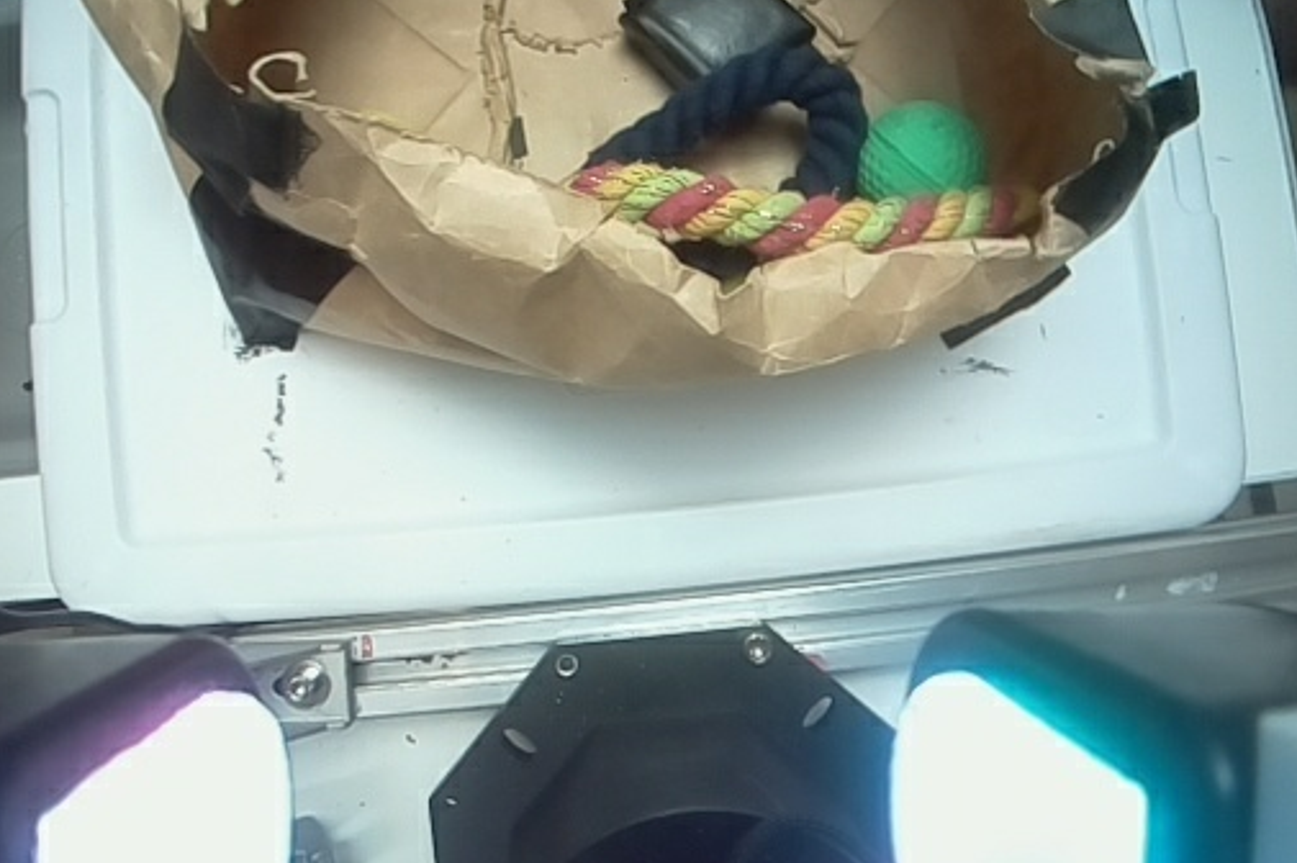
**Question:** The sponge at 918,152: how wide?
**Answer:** About 3.7 cm.

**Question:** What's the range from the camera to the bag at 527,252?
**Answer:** About 17.3 cm.

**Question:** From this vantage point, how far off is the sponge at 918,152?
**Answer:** About 25.2 cm.

